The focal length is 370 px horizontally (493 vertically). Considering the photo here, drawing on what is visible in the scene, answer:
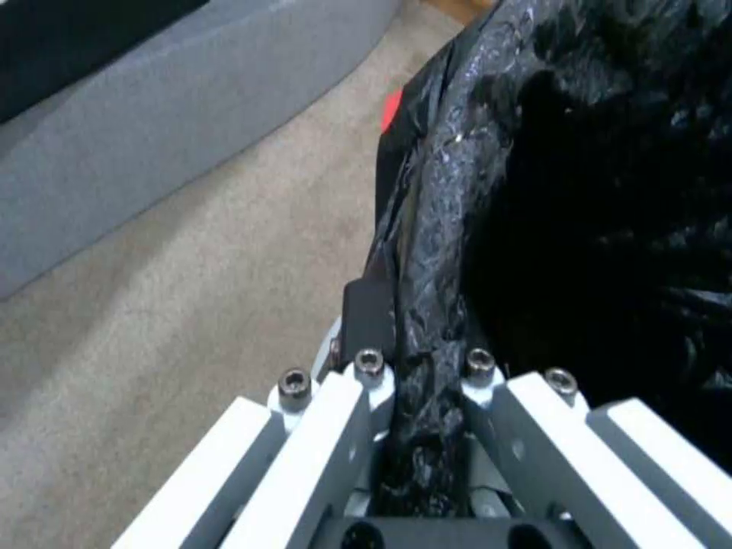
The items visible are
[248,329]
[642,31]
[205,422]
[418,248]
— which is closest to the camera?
[418,248]

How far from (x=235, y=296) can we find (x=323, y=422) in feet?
1.544

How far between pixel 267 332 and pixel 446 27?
80.3 cm

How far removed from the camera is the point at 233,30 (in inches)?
19.86

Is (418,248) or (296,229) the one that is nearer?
(418,248)

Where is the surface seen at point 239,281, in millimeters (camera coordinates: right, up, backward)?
(-180, -7, -528)

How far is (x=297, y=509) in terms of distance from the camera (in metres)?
0.063

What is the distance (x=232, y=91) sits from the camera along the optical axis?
0.553 m

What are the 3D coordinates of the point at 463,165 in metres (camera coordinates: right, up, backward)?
(0.029, 0.024, -0.111)

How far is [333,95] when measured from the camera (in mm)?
755

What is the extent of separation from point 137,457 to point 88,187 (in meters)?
0.251

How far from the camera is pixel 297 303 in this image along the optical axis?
532 millimetres

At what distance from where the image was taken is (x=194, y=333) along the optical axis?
0.480m

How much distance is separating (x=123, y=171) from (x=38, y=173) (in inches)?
3.66

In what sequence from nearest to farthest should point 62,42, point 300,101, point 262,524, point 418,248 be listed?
point 262,524 → point 418,248 → point 62,42 → point 300,101

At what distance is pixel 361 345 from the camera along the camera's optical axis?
0.100 metres

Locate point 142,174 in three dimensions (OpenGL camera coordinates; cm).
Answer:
(-30.5, 10.3, -50.2)

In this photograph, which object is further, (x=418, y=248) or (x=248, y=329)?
(x=248, y=329)

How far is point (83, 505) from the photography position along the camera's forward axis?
37.6cm

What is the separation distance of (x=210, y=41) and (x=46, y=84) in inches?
7.62

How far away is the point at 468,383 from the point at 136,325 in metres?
0.488

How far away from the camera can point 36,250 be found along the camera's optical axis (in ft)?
1.437

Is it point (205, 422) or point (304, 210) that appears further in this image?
point (304, 210)
